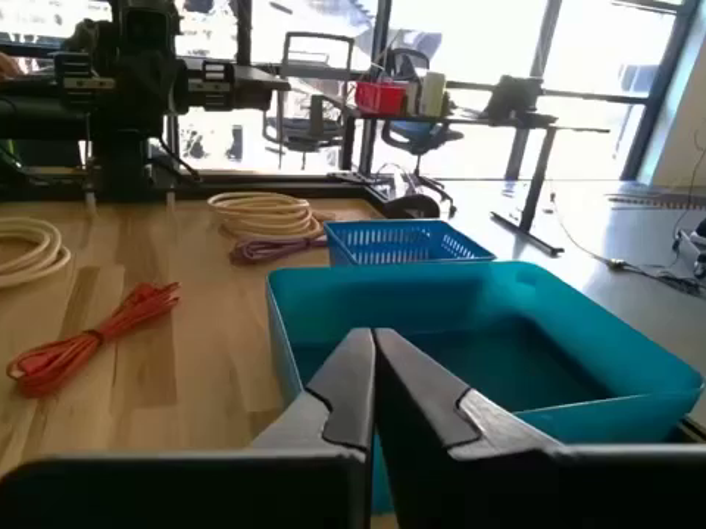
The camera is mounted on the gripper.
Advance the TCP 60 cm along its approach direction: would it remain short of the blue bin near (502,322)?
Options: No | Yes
No
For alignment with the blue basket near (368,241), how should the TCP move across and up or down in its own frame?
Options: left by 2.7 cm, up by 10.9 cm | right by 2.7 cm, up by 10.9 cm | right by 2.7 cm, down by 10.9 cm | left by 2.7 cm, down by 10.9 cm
right by 2.7 cm, down by 10.9 cm
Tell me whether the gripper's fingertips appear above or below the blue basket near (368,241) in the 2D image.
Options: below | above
below
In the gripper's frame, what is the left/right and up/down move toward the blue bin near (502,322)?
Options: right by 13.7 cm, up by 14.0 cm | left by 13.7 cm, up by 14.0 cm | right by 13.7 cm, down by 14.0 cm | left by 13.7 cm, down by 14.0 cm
right by 13.7 cm, down by 14.0 cm
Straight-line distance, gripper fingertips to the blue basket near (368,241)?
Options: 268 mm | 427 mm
427 mm
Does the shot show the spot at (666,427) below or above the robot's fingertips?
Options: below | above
below
